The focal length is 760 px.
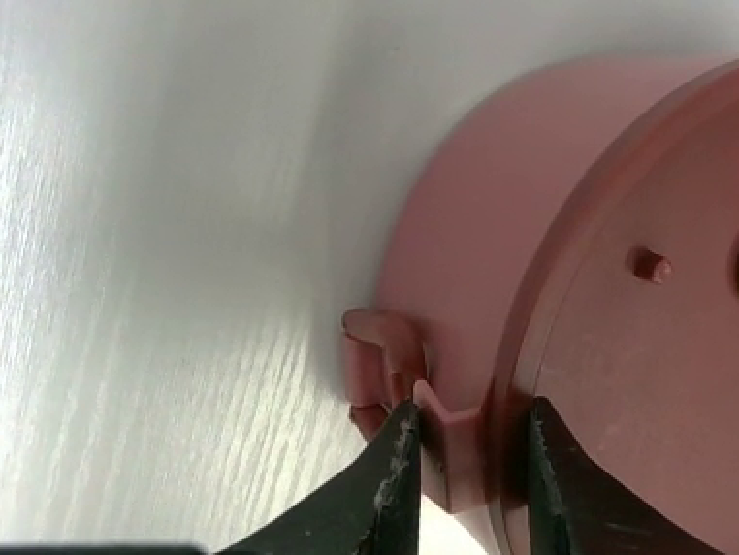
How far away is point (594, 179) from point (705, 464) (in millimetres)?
82

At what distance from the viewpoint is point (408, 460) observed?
111mm

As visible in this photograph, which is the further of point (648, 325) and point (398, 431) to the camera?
point (648, 325)

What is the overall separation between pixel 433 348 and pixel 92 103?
85 millimetres

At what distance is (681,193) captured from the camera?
0.482 ft

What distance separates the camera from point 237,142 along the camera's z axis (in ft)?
0.58

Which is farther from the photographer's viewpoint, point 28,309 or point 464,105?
point 464,105

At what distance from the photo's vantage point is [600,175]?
0.13 meters

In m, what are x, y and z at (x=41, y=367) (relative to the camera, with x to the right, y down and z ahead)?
(-0.069, 0.020, 0.172)

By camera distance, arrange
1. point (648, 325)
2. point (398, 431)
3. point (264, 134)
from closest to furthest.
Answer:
point (398, 431)
point (648, 325)
point (264, 134)

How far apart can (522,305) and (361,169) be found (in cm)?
6.9

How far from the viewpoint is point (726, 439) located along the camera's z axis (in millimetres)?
169

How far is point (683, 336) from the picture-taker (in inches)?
6.17

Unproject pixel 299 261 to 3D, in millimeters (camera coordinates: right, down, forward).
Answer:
(-16, -4, 187)

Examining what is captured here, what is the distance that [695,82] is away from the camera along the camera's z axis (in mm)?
136

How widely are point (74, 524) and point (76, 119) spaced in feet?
0.30

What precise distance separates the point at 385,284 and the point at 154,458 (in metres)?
0.07

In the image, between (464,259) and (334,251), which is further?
(334,251)

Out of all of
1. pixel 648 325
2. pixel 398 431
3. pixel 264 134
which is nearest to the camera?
pixel 398 431

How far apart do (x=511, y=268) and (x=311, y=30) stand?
0.250 ft

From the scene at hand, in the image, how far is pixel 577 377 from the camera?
0.493ft

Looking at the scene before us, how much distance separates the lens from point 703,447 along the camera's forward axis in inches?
6.56

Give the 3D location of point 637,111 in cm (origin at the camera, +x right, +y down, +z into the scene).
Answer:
(4.9, -3.1, 13.6)
